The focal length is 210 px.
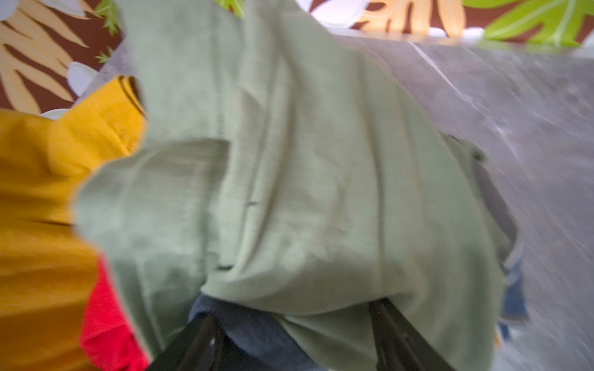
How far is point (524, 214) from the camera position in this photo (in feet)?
0.688

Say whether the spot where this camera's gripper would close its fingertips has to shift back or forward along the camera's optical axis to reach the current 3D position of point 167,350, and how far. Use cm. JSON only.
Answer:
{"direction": "back", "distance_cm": 3.2}

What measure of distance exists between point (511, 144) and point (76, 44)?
0.830m

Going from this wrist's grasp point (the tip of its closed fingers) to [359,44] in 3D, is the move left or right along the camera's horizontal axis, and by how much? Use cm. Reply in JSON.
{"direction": "right", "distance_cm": 10.1}

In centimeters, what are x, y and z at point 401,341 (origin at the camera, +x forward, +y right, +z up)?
(6.2, 3.1, -4.4)

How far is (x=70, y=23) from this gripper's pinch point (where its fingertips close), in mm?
732

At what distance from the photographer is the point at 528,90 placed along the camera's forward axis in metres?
0.251

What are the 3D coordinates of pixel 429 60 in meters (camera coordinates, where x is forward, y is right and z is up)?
(0.293, 0.188, 0.164)

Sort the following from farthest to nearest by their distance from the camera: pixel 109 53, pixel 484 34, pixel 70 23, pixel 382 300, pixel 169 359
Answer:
1. pixel 109 53
2. pixel 70 23
3. pixel 484 34
4. pixel 382 300
5. pixel 169 359

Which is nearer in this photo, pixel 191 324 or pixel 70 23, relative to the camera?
pixel 191 324

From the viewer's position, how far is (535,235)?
0.662 feet

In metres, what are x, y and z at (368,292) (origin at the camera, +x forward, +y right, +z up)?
(0.085, 0.029, -0.041)

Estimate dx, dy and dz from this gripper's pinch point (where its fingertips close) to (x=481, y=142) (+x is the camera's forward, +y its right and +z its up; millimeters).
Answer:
(148, 216, 96)

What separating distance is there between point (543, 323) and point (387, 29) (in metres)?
0.400

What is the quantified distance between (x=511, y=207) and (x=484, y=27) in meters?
0.250

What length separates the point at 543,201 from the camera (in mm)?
210

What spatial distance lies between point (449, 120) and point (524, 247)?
147 mm

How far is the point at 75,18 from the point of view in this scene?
467 mm

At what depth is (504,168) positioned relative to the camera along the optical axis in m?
0.228

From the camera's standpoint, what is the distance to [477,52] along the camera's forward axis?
0.283 meters

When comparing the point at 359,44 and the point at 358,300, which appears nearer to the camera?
the point at 358,300

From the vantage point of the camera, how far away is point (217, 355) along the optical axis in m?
0.075

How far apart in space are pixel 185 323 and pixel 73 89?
691 mm

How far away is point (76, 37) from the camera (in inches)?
18.74

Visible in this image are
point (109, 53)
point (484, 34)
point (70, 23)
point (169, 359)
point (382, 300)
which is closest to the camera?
point (169, 359)

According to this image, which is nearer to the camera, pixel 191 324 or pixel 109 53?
pixel 191 324

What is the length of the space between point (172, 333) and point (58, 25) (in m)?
0.698
